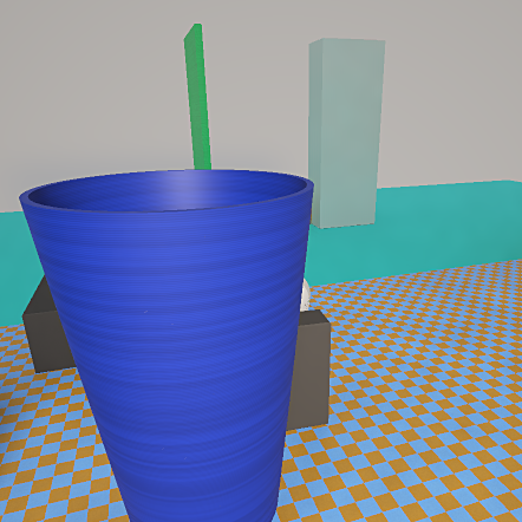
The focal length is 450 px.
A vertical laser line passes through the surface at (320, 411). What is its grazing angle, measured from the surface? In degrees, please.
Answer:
about 0 degrees
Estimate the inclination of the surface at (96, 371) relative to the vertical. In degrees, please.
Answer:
about 6 degrees
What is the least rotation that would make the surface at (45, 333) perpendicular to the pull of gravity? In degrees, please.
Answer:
about 90 degrees
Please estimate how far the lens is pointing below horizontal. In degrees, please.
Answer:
about 18 degrees
